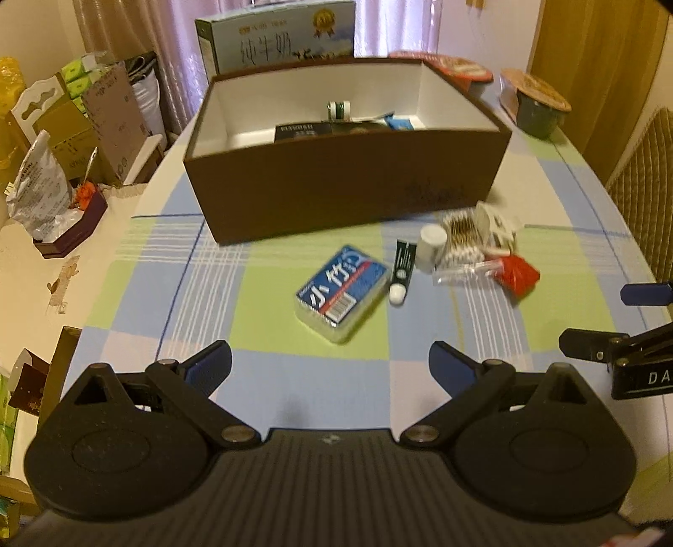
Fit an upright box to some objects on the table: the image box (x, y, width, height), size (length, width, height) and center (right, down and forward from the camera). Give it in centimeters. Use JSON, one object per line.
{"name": "blue and white box", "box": [295, 245, 95, 98], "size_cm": [8.2, 5.6, 2.9], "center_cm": [0.6, 2.1, 28.4]}
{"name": "red plastic packet", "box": [494, 255, 47, 43], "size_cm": [4.4, 4.3, 2.9], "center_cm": [18.6, 0.6, 29.1]}

